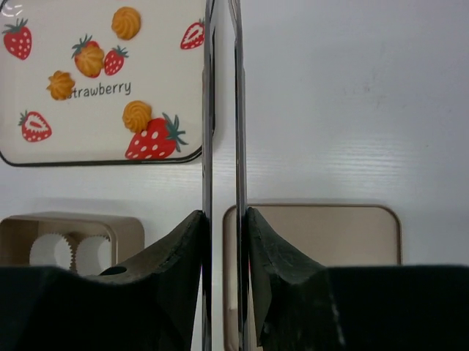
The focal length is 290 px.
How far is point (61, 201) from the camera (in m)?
0.41
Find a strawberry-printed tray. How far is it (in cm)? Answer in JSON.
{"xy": [101, 78], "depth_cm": 39.2}
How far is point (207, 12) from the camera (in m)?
0.34
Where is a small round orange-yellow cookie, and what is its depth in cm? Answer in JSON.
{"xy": [61, 87], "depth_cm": 40.3}
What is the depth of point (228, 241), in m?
0.34
